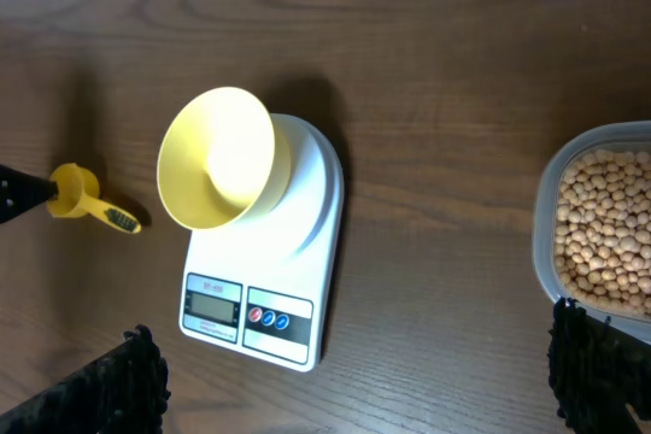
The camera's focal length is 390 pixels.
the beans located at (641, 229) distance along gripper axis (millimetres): 128
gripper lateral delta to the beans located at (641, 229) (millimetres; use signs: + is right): +170
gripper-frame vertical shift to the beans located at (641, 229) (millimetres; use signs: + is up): -29
